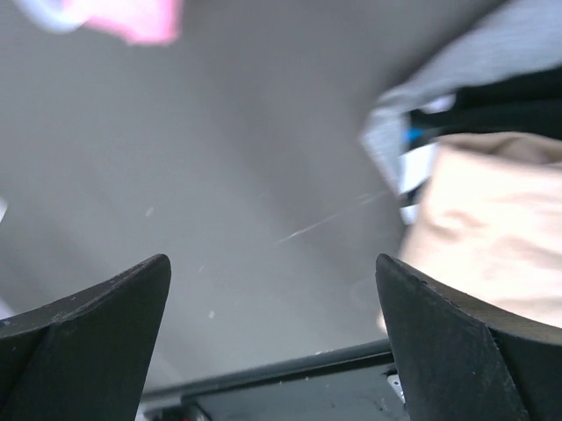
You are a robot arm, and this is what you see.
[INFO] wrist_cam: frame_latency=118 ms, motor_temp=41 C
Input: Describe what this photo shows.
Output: The photo looks down at a smooth grey surface, with two black gripper fingers at the bottom left and bottom right. On the right is a bunch of fabric in tan, black and grey, with small white and blue bits at its edge. Part of a bright pink object shows at the top left, next to something whitish.
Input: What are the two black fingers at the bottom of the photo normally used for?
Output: Gripping and picking up objects
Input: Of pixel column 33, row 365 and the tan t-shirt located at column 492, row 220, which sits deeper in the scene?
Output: tan t-shirt located at column 492, row 220
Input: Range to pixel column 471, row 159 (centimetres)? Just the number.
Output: 21.4
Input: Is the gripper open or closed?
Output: It is open.
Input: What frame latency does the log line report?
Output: The log line reports a frame latency of 118 ms.
